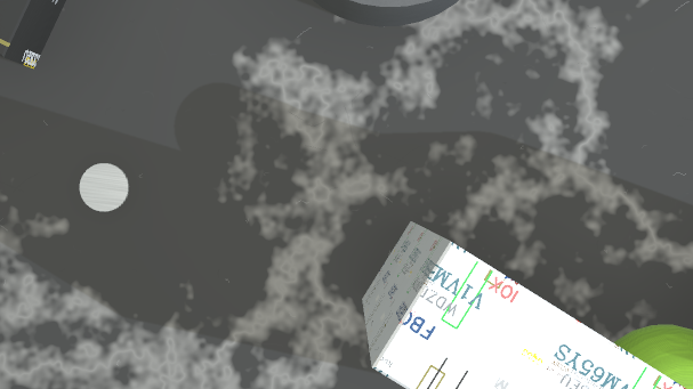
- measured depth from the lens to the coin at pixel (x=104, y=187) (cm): 44.2
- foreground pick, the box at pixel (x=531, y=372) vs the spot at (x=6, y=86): box at pixel (x=531, y=372)
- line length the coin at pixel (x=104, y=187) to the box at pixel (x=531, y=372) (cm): 23.6
